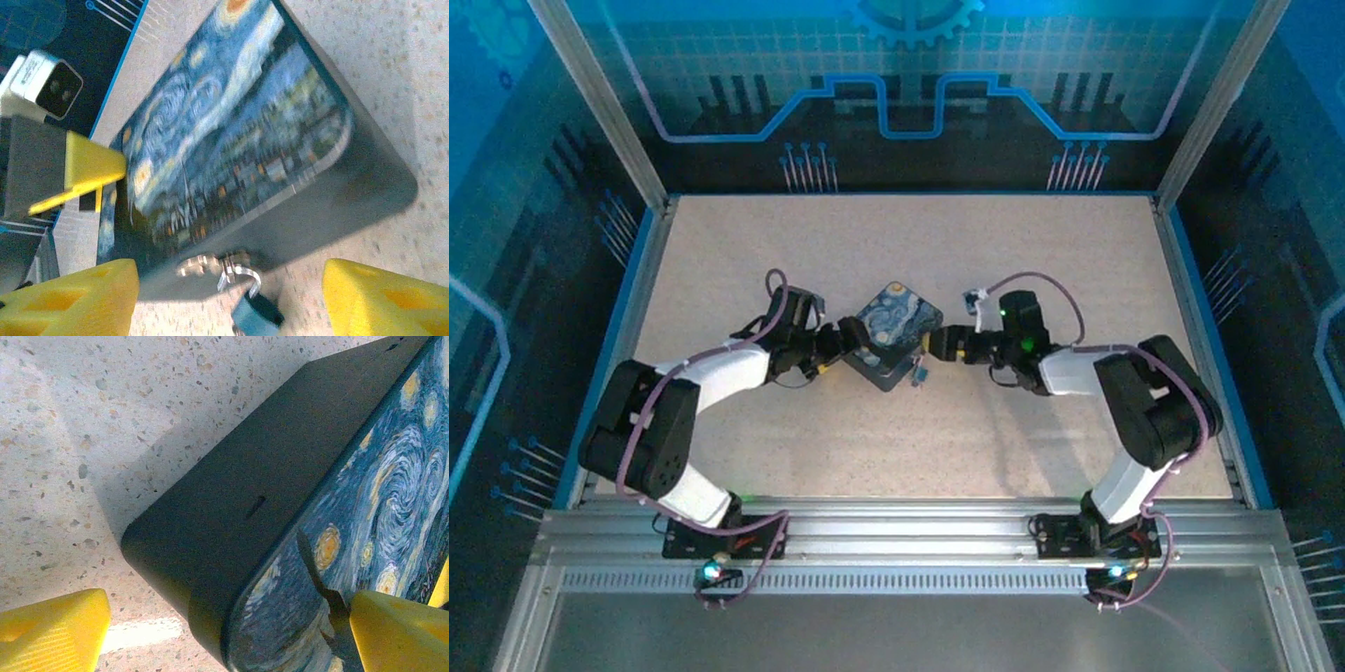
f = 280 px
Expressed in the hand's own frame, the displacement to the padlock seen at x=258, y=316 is 0.01 m to the right, 0.06 m down and 0.02 m forward.
